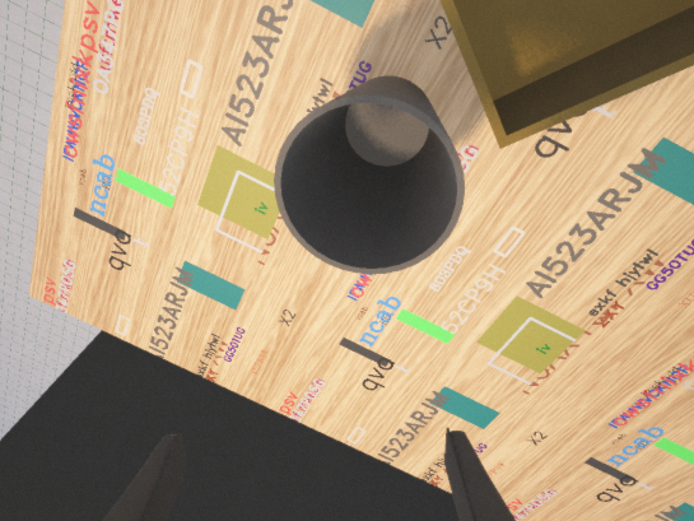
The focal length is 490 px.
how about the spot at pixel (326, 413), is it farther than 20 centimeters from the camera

yes

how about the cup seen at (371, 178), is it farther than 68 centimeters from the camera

no

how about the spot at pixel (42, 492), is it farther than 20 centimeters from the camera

yes

